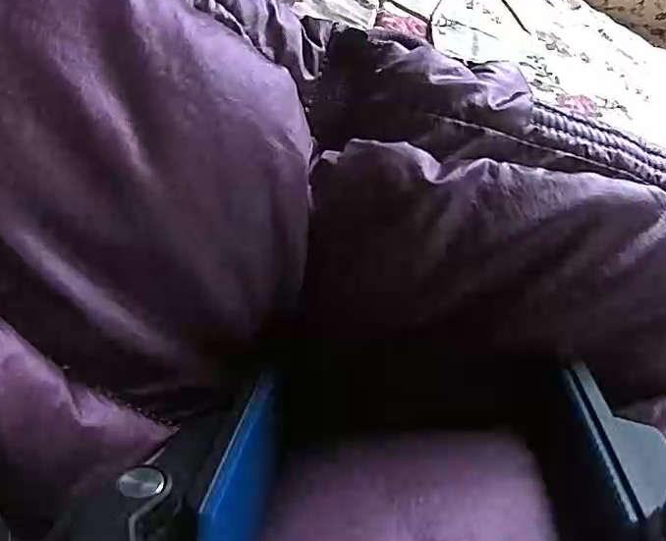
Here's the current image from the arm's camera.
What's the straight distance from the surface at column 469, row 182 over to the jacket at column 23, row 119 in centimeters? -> 7.8
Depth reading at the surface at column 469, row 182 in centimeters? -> 10.8
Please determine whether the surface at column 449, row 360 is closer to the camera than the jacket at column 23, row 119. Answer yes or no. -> no
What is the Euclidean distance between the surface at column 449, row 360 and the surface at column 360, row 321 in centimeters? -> 1.8
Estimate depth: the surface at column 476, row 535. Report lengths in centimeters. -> 8.4
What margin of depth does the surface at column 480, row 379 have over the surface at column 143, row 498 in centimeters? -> 3.6
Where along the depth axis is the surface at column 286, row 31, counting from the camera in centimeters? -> 12.6
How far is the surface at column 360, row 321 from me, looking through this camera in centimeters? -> 10.9
